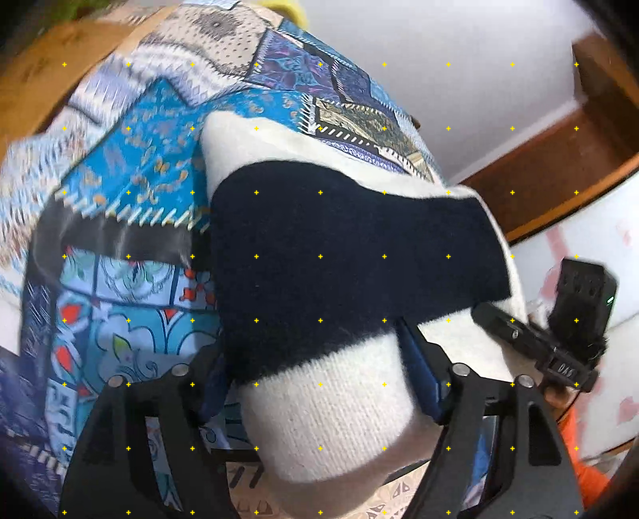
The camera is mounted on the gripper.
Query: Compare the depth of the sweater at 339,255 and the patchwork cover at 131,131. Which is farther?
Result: the patchwork cover
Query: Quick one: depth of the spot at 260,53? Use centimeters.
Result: 34.6 centimetres
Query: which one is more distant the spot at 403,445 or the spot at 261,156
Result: the spot at 261,156
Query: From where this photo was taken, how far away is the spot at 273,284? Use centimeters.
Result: 8.8 centimetres
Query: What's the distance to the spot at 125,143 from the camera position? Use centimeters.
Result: 15.3 centimetres
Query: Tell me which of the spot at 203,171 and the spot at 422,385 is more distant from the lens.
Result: the spot at 203,171
